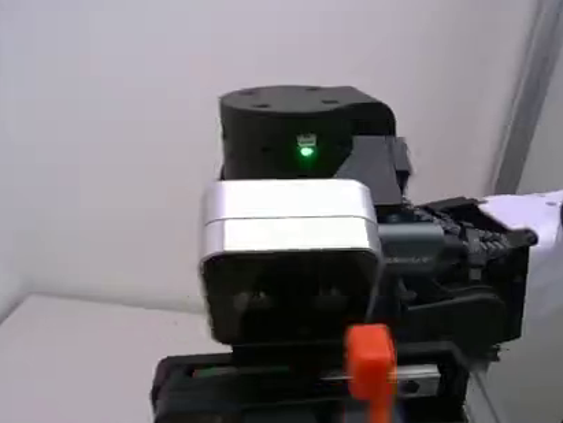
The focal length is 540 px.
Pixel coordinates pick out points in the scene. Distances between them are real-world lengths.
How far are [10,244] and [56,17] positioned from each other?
0.37 metres

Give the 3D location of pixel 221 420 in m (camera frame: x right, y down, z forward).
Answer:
(-0.017, 0.060, 0.153)

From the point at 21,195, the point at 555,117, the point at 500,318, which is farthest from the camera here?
the point at 21,195

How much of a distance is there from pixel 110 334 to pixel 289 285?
0.84 m

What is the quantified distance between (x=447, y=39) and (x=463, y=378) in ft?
2.37

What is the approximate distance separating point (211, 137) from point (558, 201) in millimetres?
650

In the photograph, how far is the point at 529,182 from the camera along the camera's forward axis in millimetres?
836

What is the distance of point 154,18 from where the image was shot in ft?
2.70

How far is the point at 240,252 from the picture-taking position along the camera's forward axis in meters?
0.12

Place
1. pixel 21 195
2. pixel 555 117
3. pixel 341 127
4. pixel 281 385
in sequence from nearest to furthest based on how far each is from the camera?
pixel 281 385, pixel 341 127, pixel 555 117, pixel 21 195

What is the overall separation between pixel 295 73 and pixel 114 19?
26.7 cm

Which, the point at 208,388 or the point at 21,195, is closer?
the point at 208,388

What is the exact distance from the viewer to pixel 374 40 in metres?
0.80

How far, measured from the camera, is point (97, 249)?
961mm

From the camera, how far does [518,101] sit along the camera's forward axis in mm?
790

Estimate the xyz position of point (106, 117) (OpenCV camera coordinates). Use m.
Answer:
(-0.265, -0.143, 0.877)

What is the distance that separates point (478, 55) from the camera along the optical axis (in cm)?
79.9

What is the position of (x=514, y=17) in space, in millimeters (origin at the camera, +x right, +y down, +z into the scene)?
(345, -289, 776)

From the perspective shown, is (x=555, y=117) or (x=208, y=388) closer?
(x=208, y=388)

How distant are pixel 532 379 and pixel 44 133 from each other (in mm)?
940

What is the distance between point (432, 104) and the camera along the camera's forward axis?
827 millimetres

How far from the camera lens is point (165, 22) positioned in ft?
2.70

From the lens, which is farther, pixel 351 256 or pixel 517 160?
pixel 517 160
